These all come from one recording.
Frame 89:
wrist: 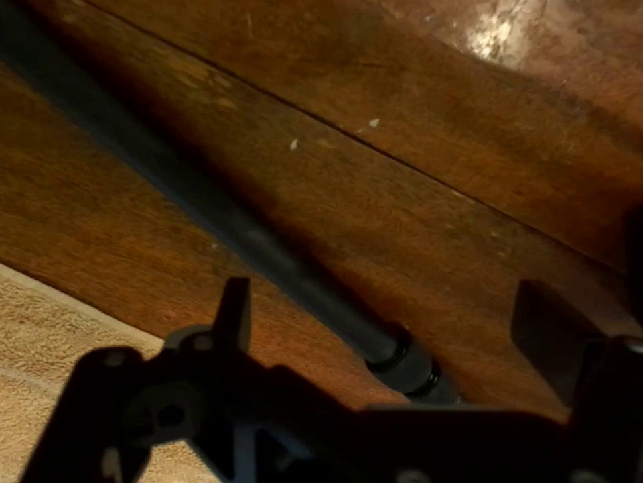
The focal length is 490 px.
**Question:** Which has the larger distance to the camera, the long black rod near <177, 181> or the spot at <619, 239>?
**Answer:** Ranking the long black rod near <177, 181> and the spot at <619, 239> by depth, the farther comes out as the spot at <619, 239>.

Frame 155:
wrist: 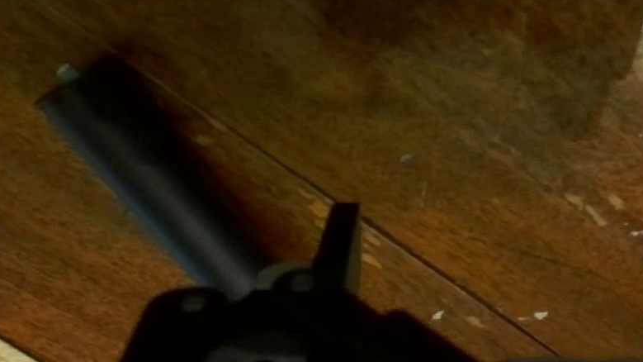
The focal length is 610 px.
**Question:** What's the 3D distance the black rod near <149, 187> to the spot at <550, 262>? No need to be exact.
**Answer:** Measured in 3D, the distance from the black rod near <149, 187> to the spot at <550, 262> is 14 cm.

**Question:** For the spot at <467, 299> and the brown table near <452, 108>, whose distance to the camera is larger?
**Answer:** Of the spot at <467, 299> and the brown table near <452, 108>, the camera is farther from the spot at <467, 299>.

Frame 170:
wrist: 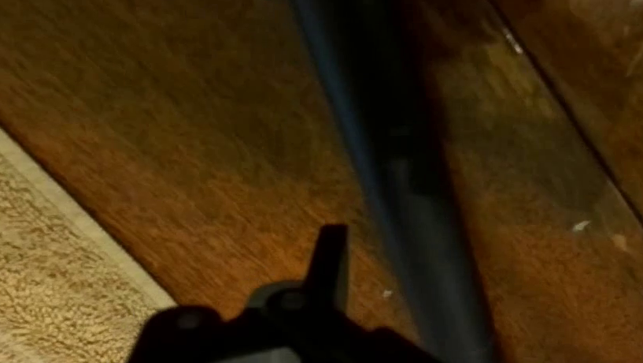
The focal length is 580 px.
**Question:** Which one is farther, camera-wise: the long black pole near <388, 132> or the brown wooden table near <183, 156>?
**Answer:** Between the long black pole near <388, 132> and the brown wooden table near <183, 156>, the object deeper in the scene is the brown wooden table.

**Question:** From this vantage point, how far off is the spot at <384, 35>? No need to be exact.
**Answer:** Seen from the camera, the spot at <384, 35> lies at a depth of 15 cm.

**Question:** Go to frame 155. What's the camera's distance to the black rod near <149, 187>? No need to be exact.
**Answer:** From where the picture was taken, the black rod near <149, 187> is about 20 cm away.

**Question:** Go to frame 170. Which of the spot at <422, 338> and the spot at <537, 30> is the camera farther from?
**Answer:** Between the spot at <422, 338> and the spot at <537, 30>, the greater distance from the camera belongs to the spot at <422, 338>.

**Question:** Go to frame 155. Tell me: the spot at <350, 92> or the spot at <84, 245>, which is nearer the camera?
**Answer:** When the spot at <350, 92> and the spot at <84, 245> are compared by distance to the camera, the closer is the spot at <350, 92>.

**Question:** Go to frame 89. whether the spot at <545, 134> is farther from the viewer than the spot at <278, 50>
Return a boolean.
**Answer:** true

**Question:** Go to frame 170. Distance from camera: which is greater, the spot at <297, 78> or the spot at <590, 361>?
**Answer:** As for the spot at <297, 78> and the spot at <590, 361>, the farther away is the spot at <590, 361>.

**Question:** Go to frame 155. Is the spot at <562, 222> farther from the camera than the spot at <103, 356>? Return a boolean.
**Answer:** false

